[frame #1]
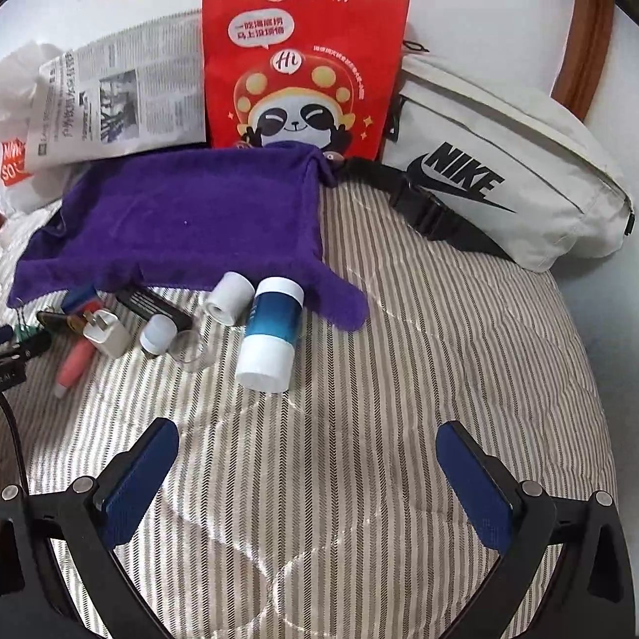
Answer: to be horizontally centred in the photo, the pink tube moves right.
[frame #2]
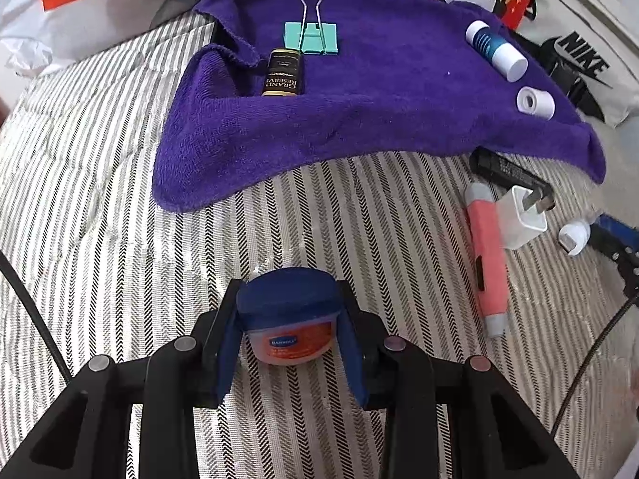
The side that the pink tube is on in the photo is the right.
